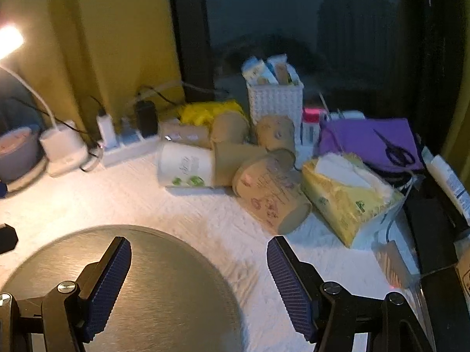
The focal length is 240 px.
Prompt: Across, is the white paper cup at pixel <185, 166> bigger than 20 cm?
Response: No

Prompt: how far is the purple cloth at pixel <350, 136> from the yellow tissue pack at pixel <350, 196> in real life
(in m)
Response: Roughly 0.188 m.

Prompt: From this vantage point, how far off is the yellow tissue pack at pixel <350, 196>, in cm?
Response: 22.8 cm, roughly.

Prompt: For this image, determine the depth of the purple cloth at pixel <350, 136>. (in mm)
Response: Around 358 mm.

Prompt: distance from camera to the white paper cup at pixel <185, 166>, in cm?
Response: I'd estimate 32.9 cm.

